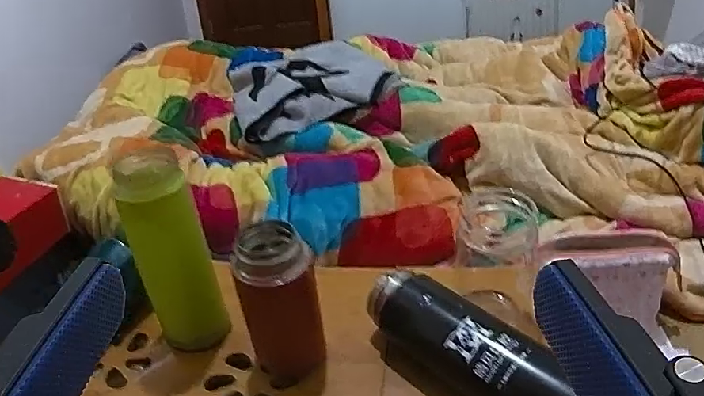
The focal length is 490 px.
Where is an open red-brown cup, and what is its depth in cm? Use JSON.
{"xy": [279, 298], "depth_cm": 33.0}
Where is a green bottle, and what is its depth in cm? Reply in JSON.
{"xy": [169, 252], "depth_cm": 35.8}
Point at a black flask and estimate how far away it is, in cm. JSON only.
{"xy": [481, 362], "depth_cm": 29.4}
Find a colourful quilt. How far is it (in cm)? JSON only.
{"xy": [416, 124], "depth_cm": 89.4}
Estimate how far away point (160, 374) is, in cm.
37.4
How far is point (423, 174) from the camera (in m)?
0.716
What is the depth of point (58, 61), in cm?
183.0
